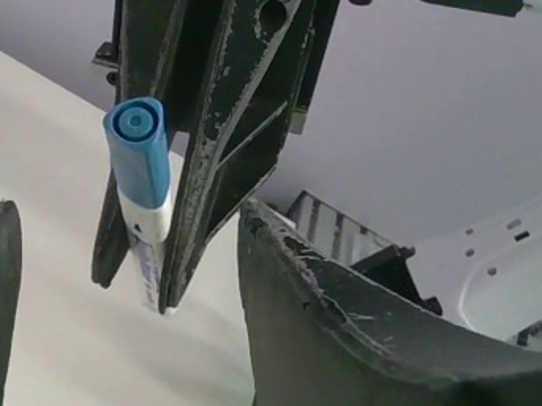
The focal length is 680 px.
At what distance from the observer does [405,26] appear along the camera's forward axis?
0.68m

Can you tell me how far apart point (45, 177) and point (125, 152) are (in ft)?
1.54

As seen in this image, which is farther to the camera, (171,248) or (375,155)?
(375,155)

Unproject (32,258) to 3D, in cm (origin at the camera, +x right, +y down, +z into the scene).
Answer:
(-18.2, 4.3, 50.1)

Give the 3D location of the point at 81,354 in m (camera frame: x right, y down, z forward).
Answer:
(-0.131, 0.105, 0.463)

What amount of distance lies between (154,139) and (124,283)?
41.3cm

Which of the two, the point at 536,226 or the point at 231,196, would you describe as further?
the point at 536,226

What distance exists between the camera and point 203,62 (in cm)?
20.2

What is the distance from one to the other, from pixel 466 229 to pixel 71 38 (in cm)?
47.9

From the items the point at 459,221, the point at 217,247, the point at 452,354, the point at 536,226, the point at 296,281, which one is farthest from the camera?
the point at 459,221

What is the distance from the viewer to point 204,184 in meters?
0.18

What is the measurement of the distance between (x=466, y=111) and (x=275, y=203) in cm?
22.1

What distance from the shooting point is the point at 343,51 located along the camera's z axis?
703mm

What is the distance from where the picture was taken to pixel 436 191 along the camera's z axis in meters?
0.77

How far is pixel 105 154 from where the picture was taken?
650 millimetres

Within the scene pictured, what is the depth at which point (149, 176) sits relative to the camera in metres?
0.15

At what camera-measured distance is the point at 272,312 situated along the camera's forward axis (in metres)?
0.11

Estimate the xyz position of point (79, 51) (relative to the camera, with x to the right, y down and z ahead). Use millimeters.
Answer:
(-215, -171, 732)

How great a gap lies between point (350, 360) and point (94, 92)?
72.7 cm

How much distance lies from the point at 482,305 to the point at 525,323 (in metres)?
0.03

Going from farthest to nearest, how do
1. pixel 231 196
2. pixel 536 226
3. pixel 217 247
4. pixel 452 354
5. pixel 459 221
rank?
pixel 459 221
pixel 217 247
pixel 536 226
pixel 231 196
pixel 452 354

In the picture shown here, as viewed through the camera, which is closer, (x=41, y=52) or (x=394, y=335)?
(x=394, y=335)

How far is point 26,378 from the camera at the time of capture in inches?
16.69
